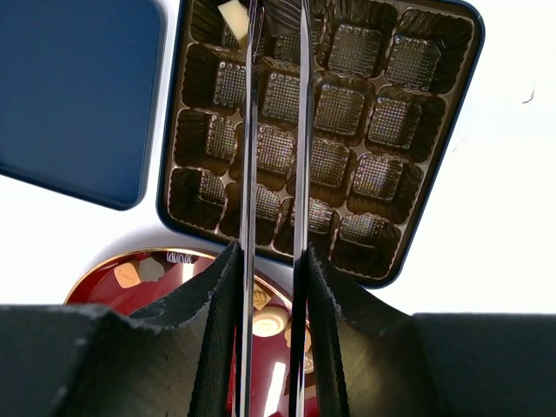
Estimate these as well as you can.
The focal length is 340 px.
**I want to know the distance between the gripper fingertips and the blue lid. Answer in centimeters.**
26.8

